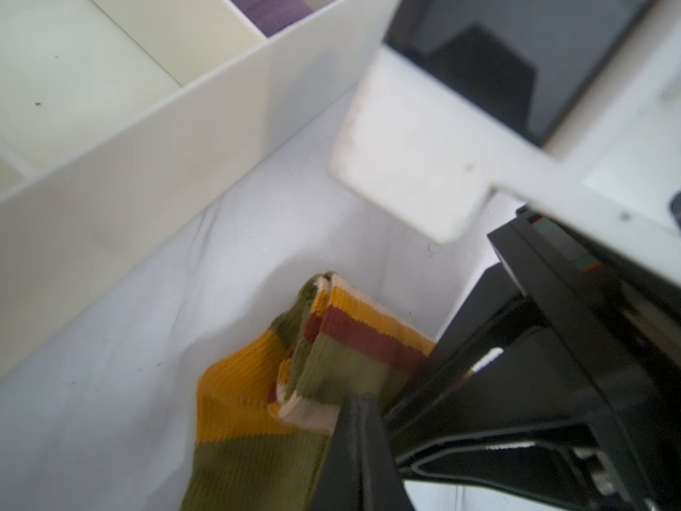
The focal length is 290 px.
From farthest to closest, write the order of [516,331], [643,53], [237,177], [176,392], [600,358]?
[237,177]
[176,392]
[516,331]
[600,358]
[643,53]

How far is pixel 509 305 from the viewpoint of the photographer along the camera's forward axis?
0.087 metres

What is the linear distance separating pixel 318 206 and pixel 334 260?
0.099 feet

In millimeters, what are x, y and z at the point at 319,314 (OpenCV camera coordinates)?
(-8, 20, 106)

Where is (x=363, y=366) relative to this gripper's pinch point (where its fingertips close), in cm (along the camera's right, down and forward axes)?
(0.3, -1.0, 1.1)

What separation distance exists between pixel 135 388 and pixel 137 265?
0.046 m

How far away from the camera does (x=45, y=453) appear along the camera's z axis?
105 mm

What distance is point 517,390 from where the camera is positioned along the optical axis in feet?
0.232

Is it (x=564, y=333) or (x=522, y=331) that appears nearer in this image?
(x=564, y=333)

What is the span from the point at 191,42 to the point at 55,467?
0.153 meters

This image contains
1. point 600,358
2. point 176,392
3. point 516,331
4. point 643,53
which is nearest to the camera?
point 643,53

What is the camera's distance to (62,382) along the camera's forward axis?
4.36 inches

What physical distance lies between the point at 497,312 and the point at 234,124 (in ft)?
0.368

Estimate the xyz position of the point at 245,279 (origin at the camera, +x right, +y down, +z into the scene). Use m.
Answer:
(-0.044, 0.011, 0.139)

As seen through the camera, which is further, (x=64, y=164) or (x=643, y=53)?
(x=64, y=164)

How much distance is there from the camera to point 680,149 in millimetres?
51

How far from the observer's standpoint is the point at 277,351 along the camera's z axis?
0.390 feet

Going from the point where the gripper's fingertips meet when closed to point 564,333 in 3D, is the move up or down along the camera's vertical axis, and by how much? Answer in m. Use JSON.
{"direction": "up", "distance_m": 0.031}

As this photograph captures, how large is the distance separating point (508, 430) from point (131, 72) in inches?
7.98

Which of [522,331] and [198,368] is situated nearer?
[522,331]

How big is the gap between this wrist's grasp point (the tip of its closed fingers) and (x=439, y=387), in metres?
0.030

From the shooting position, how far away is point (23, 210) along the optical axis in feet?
0.220

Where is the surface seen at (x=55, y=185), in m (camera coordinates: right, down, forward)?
(-0.064, -0.015, 0.069)

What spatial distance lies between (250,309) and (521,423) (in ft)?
0.363

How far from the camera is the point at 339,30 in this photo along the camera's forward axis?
12.4 centimetres

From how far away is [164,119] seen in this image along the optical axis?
80mm

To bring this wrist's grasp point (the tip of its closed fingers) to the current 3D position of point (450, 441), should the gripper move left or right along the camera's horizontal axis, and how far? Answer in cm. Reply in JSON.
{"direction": "right", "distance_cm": 2.7}
